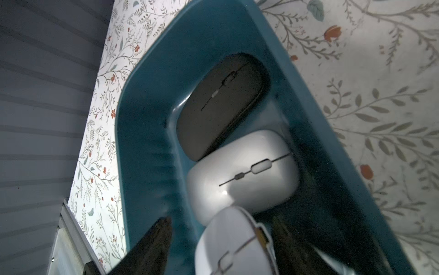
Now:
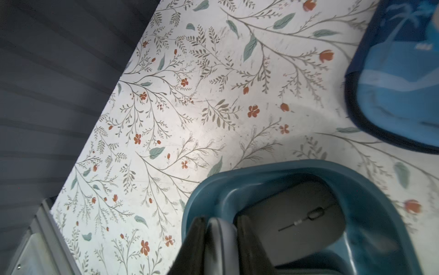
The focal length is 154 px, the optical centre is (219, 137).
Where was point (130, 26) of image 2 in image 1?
[99, 31]
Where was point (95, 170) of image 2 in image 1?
[90, 155]
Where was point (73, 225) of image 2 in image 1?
[81, 208]
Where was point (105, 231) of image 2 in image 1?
[101, 201]
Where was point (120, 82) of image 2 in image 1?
[98, 78]
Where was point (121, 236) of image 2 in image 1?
[112, 199]
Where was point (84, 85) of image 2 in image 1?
[72, 89]
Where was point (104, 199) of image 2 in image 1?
[98, 175]
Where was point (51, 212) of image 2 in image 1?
[68, 205]
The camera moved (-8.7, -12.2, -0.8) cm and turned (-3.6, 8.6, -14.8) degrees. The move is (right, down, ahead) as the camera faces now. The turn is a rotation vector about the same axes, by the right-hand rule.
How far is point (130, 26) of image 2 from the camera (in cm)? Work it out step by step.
In image 1: (99, 31)
Lens distortion: small, but non-square pixels can throw off triangulation
Depth by eye ≈ 33.0 cm
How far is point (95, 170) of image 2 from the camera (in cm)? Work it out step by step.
In image 1: (90, 155)
Lens distortion: small
Without the rotation = (90, 155) rotated by (3.6, -8.6, 14.8) degrees = (45, 105)
Shift in y = 105 − 170 = -65 px
Pixels from centre = 105 − 137 = -32 px
Depth = (focal length × move down − pixels from centre × move ahead) ÷ shift = (154 × (-12.2) − (-32) × (-0.8)) ÷ (-65) = (-1878.8 − 25.6) ÷ (-65) = -1904.4 ÷ (-65) = 29.3 cm
